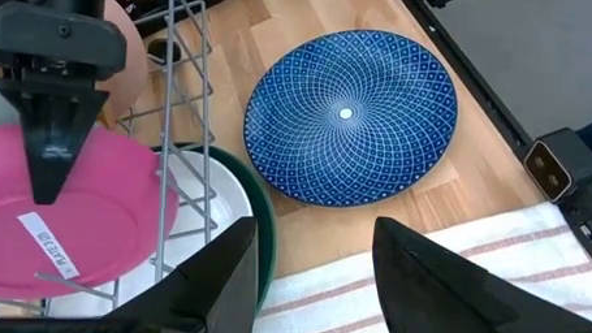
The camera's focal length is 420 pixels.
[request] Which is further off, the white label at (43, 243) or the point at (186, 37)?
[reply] The point at (186, 37)
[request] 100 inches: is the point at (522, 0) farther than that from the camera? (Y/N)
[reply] N
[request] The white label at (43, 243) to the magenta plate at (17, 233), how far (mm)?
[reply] 19 millimeters
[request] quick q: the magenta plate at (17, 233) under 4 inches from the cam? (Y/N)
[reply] N
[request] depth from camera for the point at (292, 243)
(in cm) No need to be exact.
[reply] 41 centimeters
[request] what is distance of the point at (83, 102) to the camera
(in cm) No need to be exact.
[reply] 23 centimeters
